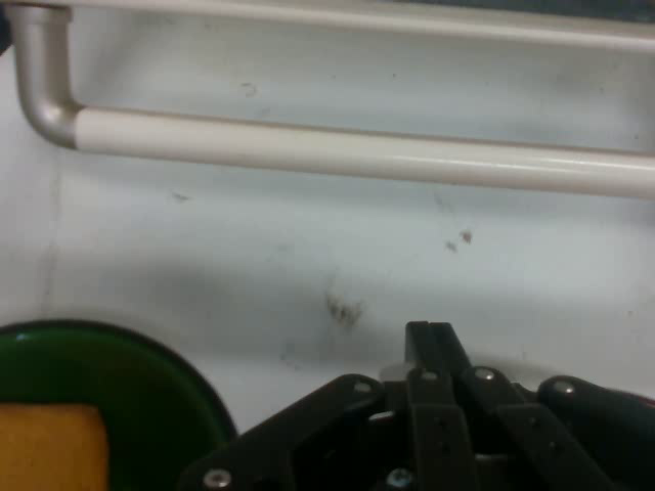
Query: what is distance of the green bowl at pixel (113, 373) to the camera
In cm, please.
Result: ~25.0 centimeters.
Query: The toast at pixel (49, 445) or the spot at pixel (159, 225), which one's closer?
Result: The toast at pixel (49, 445).
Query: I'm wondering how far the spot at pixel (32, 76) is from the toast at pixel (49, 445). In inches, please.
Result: ~5.4 inches.
